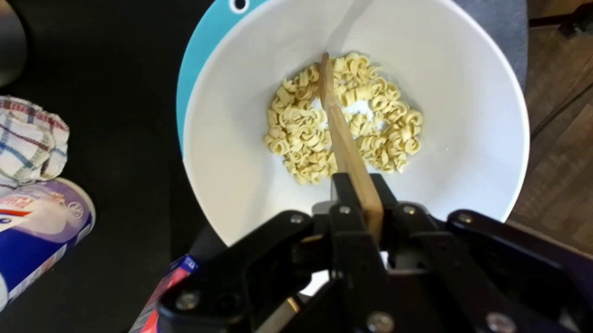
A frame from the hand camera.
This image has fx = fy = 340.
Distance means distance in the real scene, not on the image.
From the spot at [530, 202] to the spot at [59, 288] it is 58 in.
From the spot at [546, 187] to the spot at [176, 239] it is 53 in.
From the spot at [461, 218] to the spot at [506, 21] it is 14 in.
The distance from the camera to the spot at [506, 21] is 15 in.
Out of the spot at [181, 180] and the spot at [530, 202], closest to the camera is the spot at [181, 180].
